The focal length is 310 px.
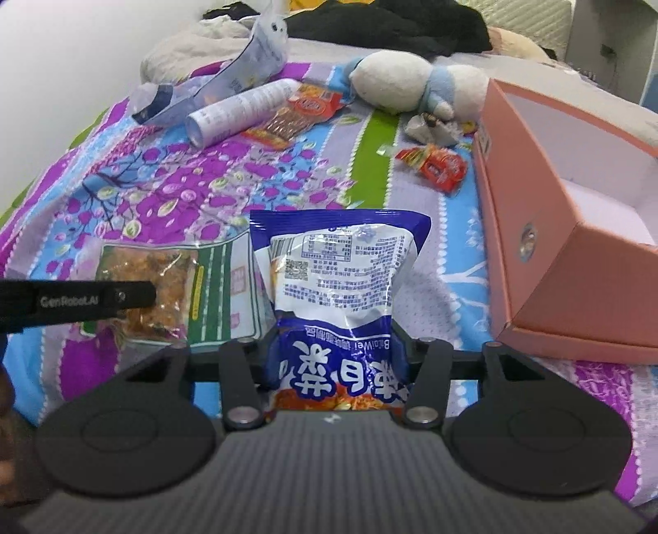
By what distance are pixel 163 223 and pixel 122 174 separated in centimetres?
12.7

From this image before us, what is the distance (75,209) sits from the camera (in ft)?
0.89

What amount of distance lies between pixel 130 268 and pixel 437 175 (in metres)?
0.31

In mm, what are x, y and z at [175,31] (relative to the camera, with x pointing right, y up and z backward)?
(-862, 1219, -1167)

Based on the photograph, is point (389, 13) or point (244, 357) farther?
point (389, 13)

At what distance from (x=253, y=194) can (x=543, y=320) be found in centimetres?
28.9

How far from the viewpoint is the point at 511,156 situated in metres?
0.22

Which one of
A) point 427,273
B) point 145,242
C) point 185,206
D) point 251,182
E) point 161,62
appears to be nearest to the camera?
point 427,273

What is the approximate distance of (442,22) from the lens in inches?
25.99

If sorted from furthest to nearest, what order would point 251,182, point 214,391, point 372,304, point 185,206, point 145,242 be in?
point 251,182, point 185,206, point 145,242, point 214,391, point 372,304

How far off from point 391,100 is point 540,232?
349mm

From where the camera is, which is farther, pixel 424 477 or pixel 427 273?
pixel 427 273

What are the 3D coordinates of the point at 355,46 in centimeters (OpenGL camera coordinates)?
(5.6, 52.4, -63.9)

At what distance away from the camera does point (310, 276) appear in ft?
0.45

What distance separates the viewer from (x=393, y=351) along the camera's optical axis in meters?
0.11

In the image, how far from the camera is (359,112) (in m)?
0.46

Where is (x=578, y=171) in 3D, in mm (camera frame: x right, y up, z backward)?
(366, 124, -336)

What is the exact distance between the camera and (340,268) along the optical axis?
0.460ft

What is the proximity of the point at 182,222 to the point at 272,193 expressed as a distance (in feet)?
0.32

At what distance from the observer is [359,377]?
113 millimetres

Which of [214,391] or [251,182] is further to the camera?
[251,182]

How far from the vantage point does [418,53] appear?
0.61m

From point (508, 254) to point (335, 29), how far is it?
72.3 cm
